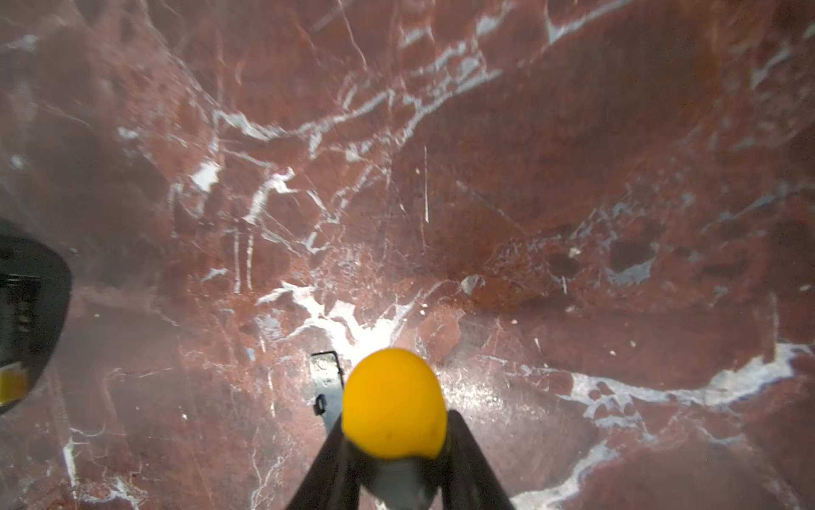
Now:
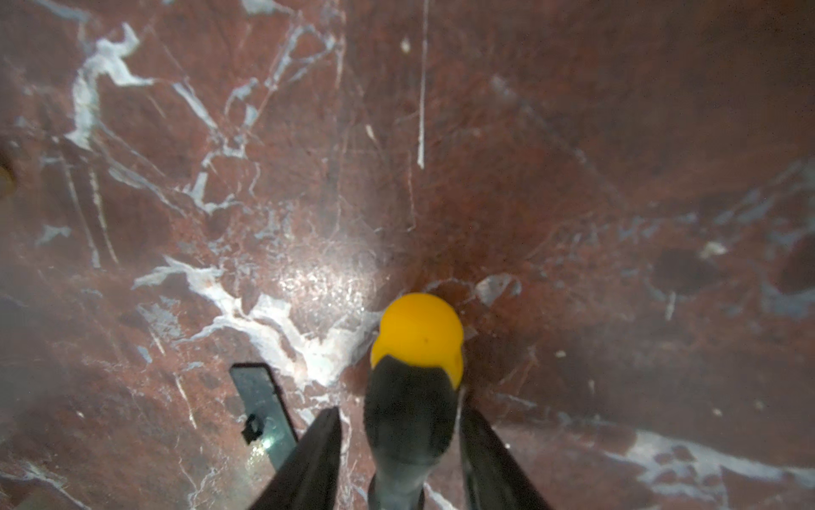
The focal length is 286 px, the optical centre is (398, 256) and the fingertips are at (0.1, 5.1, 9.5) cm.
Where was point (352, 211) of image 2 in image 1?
[393, 246]
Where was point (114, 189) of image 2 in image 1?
[262, 244]
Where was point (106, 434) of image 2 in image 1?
[199, 434]
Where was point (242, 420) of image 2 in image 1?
[311, 403]
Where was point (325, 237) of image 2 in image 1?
[377, 262]
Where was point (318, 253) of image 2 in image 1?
[373, 271]
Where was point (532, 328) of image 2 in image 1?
[495, 306]
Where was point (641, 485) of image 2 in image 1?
[588, 421]
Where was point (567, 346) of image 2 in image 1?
[517, 316]
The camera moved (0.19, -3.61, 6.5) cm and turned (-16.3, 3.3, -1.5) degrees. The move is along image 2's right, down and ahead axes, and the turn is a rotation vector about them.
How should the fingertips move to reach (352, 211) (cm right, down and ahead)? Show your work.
In image 1: (393, 246)
Lens distortion: small
Without the rotation = (393, 246) rotated by (16.3, -3.3, 1.5) degrees = (377, 161)
Shift in y = 161 - 211 = -50 px
Pixels from centre = 161 - 256 = -95 px
Depth = (focal length * move down - pixels from centre * move ahead) / shift = (286 * (-3.61) - (-95) * 6.5) / (-50) = (-1032.46 - (-617.5)) / (-50) = -414.96 / (-50) = 8.3 cm
Right of the camera = (x - centre x) * depth / focal length = (352 - 398) * 8.3 / 286 = -1.3 cm
Down from the camera = (y - centre y) * depth / focal length = (211 - 256) * 8.3 / 286 = -1.3 cm
Offset = (right, down, depth) - fingertips = (-1.3, -1.3, 8.3) - (0.1, 5.1, 9.5) = (-1.4, -6.4, -1.2) cm
Between the fingers? no
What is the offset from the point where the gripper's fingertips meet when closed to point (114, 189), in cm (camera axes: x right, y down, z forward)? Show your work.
In image 1: (262, 244)
Lens distortion: small
Without the rotation = (262, 244) rotated by (16.3, -3.3, 1.5) degrees = (234, 153)
Shift in x = 234 - 114 = 120 px
Pixels from centre = 234 - 398 = -164 px
Depth = (focal length * move right - pixels from centre * move ahead) / shift = (286 * 0.19 - (-164) * 6.5) / 120 = (54.34 - (-1066)) / 120 = 1120.34 / 120 = 9.3 cm
Right of the camera = (x - centre x) * depth / focal length = (114 - 398) * 9.3 / 286 = -9.2 cm
Down from the camera = (y - centre y) * depth / focal length = (189 - 256) * 9.3 / 286 = -2.2 cm
Offset = (right, down, depth) - fingertips = (-9.2, -2.2, 9.3) - (0.1, 5.1, 9.5) = (-9.3, -7.3, -0.2) cm
Between the fingers? no
